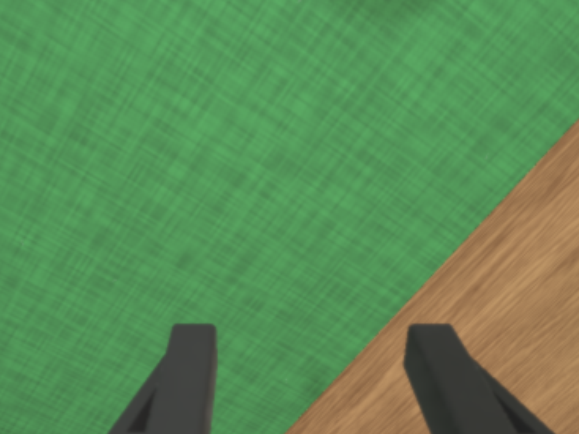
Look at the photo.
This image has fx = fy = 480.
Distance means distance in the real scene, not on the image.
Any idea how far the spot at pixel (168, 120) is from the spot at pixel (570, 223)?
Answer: Going straight from the spot at pixel (168, 120) to the spot at pixel (570, 223) covers 141.5 cm.
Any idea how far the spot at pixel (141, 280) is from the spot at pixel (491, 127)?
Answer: Going straight from the spot at pixel (141, 280) to the spot at pixel (491, 127) covers 20.3 cm.
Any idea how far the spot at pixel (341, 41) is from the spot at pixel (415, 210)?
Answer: Going straight from the spot at pixel (341, 41) to the spot at pixel (415, 210) covers 9.9 cm.
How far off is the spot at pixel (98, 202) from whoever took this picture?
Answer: From the viewpoint of this photo, the spot at pixel (98, 202) is 24.4 cm away.
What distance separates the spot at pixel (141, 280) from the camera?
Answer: From the lens, the spot at pixel (141, 280) is about 26.6 cm away.
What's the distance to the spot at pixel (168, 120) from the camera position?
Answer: The distance between the lens and the spot at pixel (168, 120) is 23.0 cm.
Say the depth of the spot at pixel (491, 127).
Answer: The z-distance from the camera to the spot at pixel (491, 127) is 24.7 cm.
